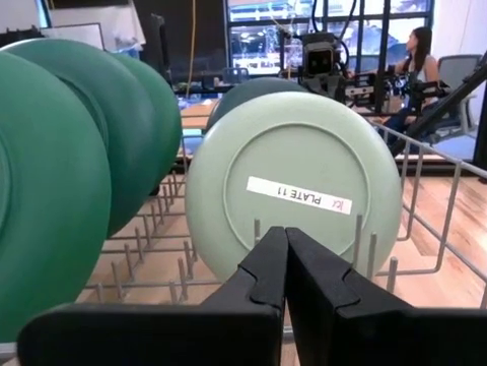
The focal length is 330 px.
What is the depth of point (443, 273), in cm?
33.5
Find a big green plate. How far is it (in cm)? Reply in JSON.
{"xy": [113, 95], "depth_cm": 34.0}
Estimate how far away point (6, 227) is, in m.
0.193
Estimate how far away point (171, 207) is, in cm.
49.9
